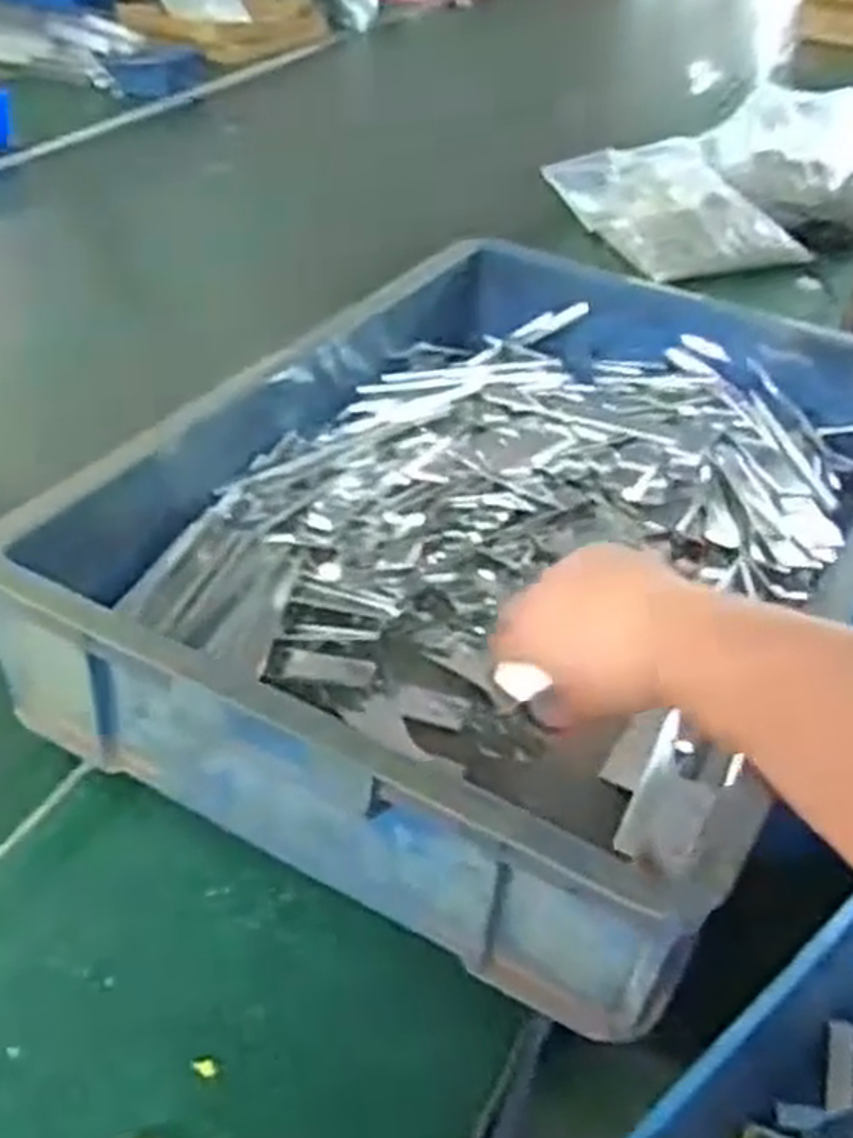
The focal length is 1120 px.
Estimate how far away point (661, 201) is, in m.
1.35
